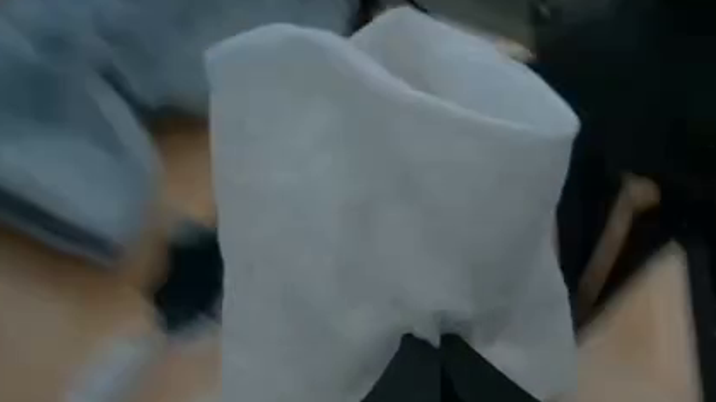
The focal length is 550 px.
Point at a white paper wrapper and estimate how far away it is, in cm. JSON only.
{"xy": [387, 211], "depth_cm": 11.1}
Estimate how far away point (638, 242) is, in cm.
20.9
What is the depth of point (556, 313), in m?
0.13
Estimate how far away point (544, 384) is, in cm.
13.2
